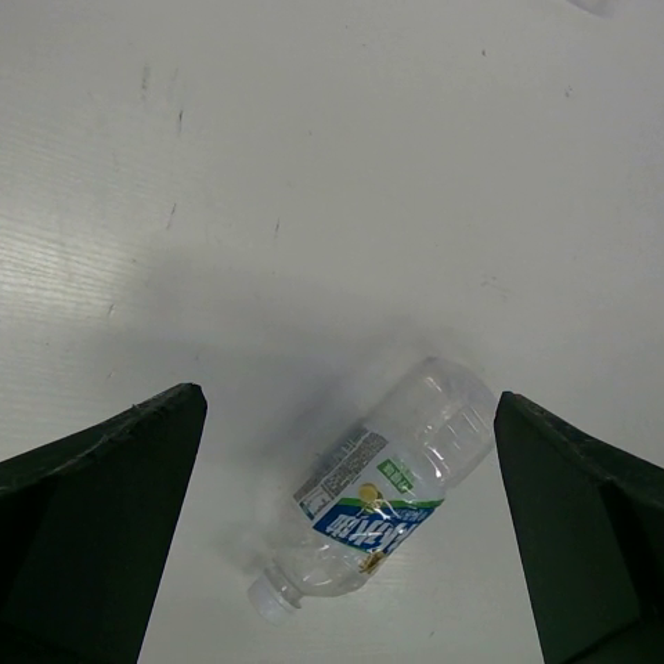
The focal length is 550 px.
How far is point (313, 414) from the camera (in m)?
0.36
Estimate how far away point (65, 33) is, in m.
0.29
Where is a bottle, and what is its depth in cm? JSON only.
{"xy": [386, 476], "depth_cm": 32.1}
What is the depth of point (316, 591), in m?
0.32
